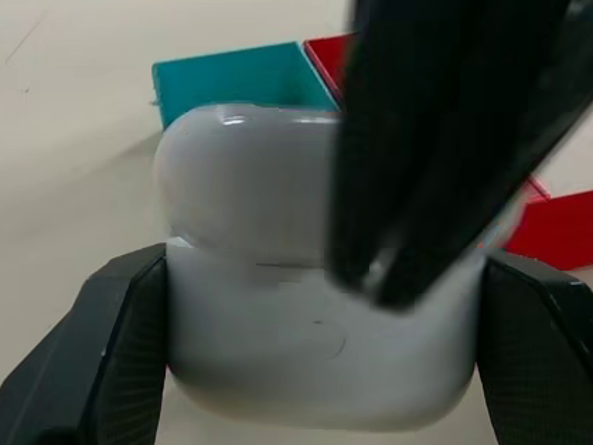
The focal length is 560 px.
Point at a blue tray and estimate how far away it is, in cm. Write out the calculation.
Location: (289, 87)
Endpoints: (156, 92), (319, 75)
Size in pixels = sqrt((319 - 156)^2 + (92 - 75)^2) = 164 px
Physical size ≈ 8.3 cm
Distance from the camera = focal length * physical size / size in pixels = 560 * 8.3 / 164 = 28.3 cm
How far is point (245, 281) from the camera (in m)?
0.083
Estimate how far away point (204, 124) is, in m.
0.078
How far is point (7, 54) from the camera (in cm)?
40.6
